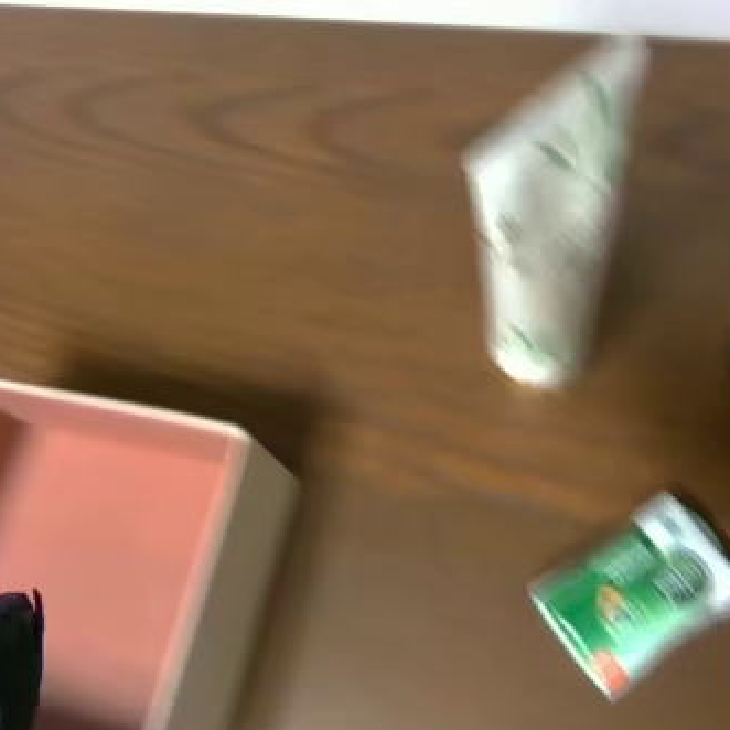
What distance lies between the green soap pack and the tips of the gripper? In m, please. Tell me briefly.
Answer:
0.275 m, roughly.
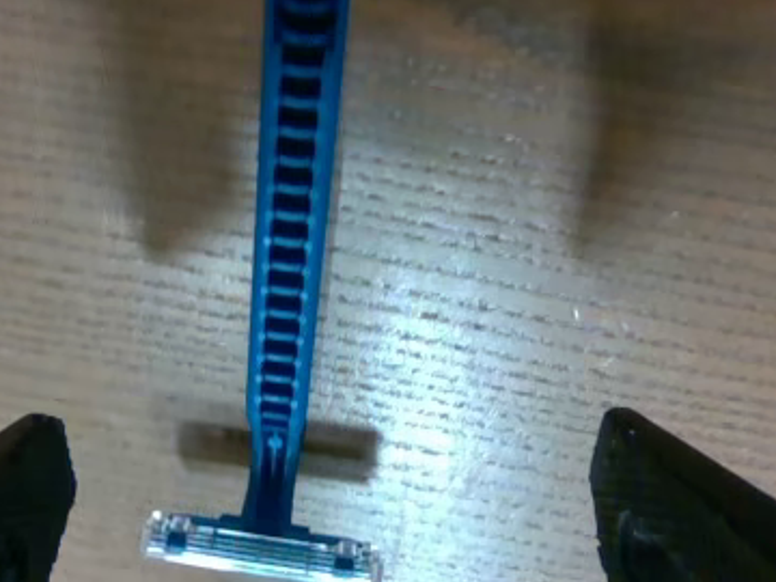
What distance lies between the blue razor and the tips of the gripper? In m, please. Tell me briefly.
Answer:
0.046 m, roughly.
